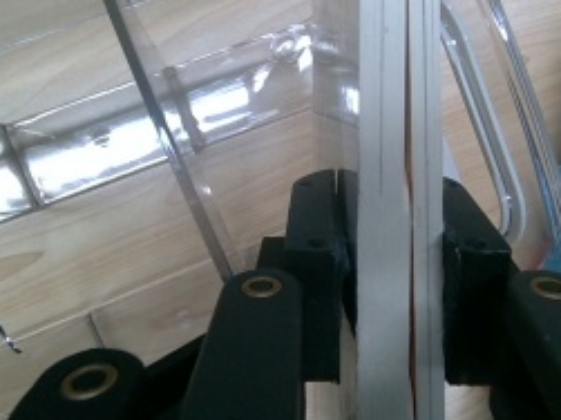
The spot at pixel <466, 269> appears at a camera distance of 0.077 metres.
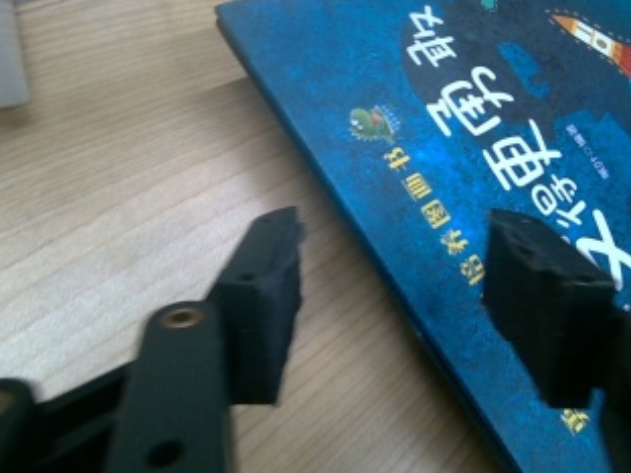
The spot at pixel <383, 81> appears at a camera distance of 0.141 metres.
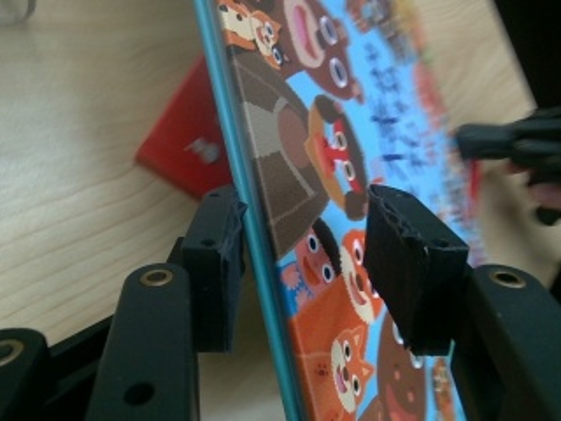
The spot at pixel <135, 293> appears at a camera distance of 0.066 metres.
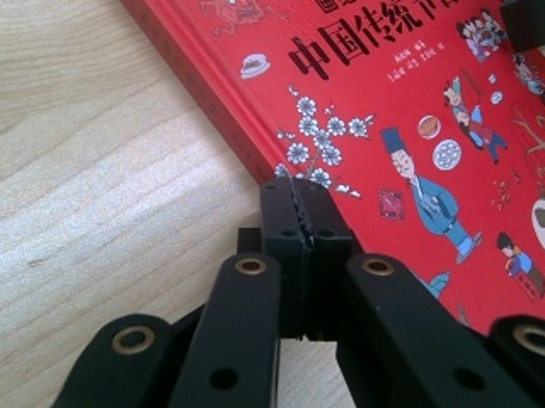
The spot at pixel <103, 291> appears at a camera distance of 0.088 metres.
